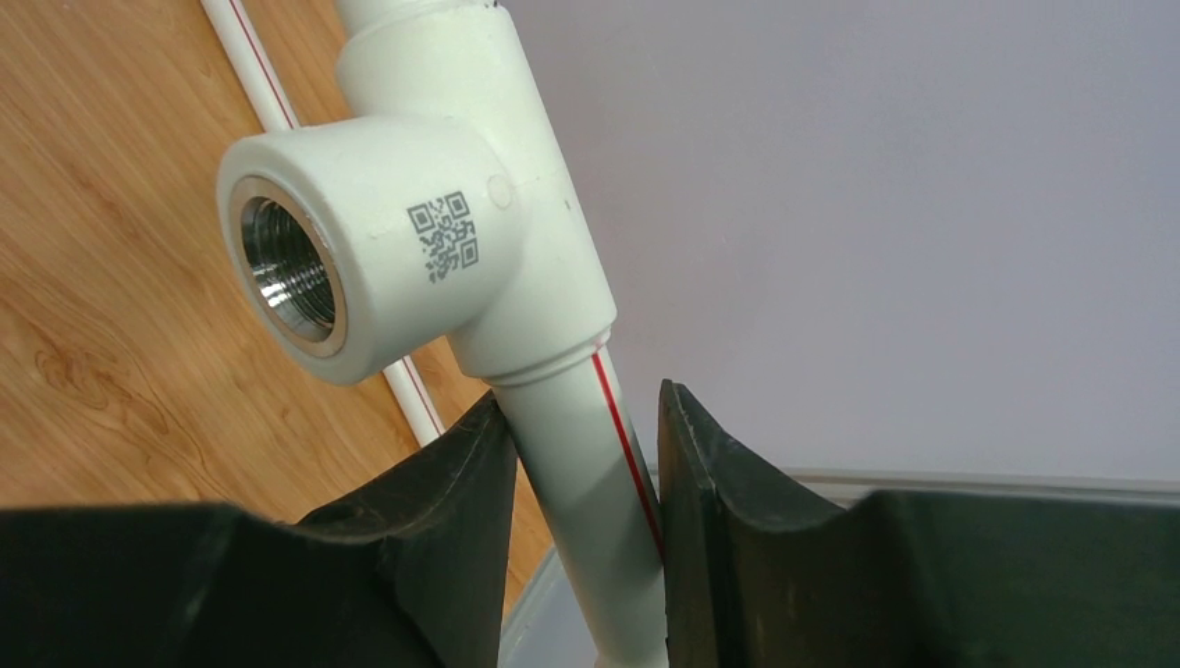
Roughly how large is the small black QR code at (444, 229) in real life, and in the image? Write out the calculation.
Actual span ~ 1.1 cm
Edge pixels: (435, 199), (457, 268)
Span in the image = sqrt((457 - 435)**2 + (268 - 199)**2) = 72 px
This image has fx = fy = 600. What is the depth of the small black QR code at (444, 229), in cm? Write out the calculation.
Depth = focal length * actual span / span in the image = 600 * 1.1 / 72 = 9.2 cm
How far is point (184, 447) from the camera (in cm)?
39.8
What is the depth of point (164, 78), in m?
0.41
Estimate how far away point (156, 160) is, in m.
0.40
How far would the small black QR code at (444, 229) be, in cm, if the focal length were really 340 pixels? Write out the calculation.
Depth = focal length * actual span / span in the image = 340 * 1.1 / 72 = 5.2 cm
